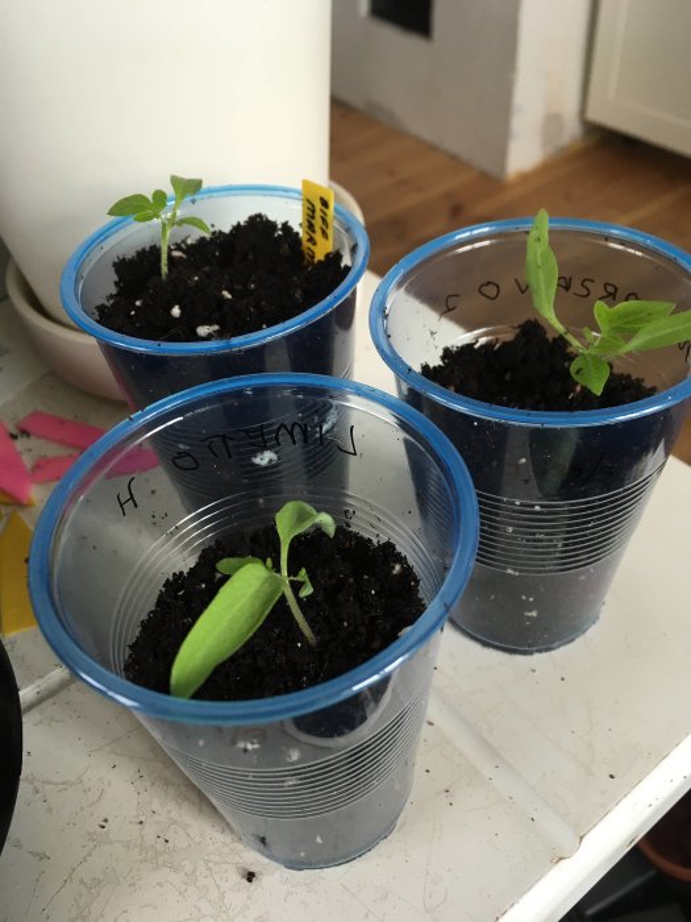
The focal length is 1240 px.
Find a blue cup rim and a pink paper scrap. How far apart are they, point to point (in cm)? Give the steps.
Blue cup rim: at (282, 701), depth ~ 19.9 cm
Pink paper scrap: at (59, 430), depth ~ 34.1 cm
Offset in the image plane ~ 8.3 cm
Depth offset = 34.1 - 19.9 = 14.2 cm
Total distance = sqrt(offset in the image plane**2 + depth offset**2) = sqrt(8.3**2 + 14.2**2) = 16.4 cm
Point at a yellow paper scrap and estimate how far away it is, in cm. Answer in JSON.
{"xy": [317, 220], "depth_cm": 29.5}
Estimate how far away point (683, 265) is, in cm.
26.6
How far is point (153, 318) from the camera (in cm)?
28.3
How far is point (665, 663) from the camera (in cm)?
27.5
